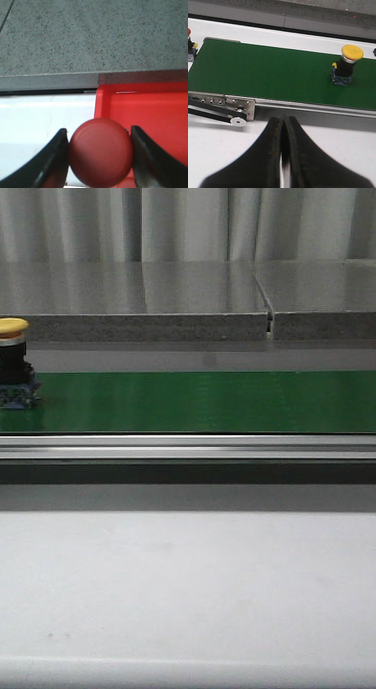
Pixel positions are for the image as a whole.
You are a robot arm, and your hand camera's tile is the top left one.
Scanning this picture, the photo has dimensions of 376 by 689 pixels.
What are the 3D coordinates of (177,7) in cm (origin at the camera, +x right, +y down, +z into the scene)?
(14.9, -15.4, 33.9)

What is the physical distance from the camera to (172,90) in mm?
353

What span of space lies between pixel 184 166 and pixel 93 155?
0.140ft

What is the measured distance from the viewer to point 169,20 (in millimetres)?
329

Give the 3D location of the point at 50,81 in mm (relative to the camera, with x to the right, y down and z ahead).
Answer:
(-80, -24, 355)

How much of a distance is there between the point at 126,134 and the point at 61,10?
0.376 meters

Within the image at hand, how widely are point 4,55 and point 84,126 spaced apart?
13.46 inches

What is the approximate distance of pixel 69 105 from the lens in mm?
409

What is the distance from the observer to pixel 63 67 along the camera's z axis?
0.337 metres

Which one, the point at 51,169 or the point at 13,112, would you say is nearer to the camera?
the point at 51,169

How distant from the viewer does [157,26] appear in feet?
1.080

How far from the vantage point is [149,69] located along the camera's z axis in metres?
0.294

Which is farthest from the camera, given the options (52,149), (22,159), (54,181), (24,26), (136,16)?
(24,26)

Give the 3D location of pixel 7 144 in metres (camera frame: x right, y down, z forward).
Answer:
(-0.175, 0.102, 0.402)

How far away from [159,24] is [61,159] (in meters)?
0.315

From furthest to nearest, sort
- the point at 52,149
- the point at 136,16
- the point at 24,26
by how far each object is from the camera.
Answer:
the point at 24,26 → the point at 136,16 → the point at 52,149

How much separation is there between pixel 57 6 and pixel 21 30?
3.67 inches

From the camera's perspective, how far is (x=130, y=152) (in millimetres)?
86

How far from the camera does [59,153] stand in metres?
0.087

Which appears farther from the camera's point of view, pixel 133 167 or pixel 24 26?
pixel 24 26

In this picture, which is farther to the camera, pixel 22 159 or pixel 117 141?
pixel 22 159

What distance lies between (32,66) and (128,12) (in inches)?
8.08

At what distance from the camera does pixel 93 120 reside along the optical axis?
108 mm
